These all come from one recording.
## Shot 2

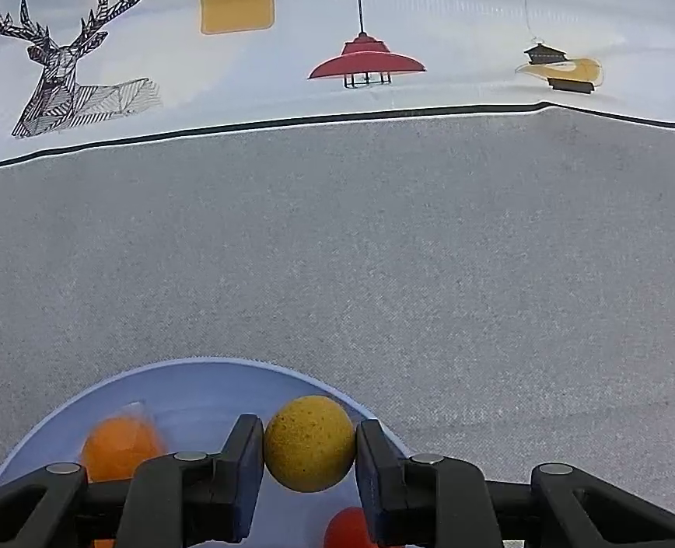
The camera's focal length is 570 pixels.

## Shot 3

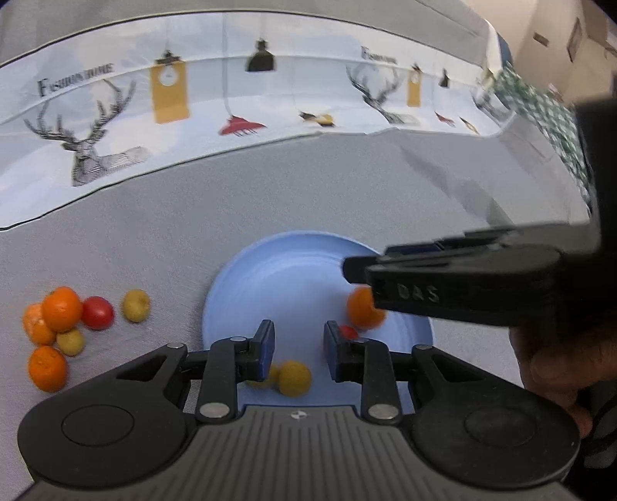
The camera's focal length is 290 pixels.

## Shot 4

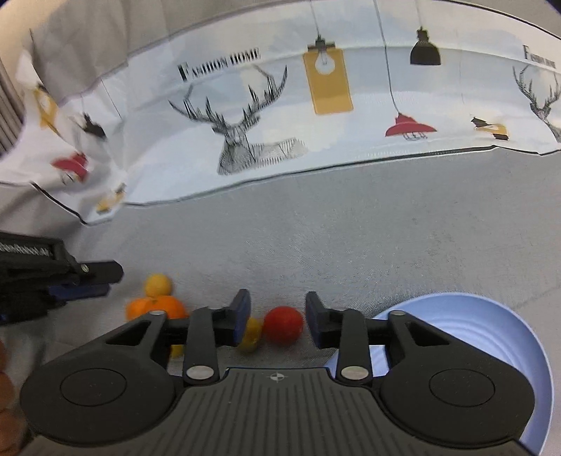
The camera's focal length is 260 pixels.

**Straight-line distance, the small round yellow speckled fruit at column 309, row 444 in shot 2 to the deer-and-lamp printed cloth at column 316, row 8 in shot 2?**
394mm

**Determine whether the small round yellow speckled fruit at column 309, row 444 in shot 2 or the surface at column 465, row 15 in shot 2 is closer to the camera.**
the small round yellow speckled fruit at column 309, row 444 in shot 2

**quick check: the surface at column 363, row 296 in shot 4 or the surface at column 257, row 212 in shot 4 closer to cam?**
the surface at column 363, row 296 in shot 4

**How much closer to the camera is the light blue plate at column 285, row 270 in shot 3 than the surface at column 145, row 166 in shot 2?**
83mm

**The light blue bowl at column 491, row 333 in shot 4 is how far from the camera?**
141mm

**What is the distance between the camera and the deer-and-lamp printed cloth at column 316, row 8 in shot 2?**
435mm

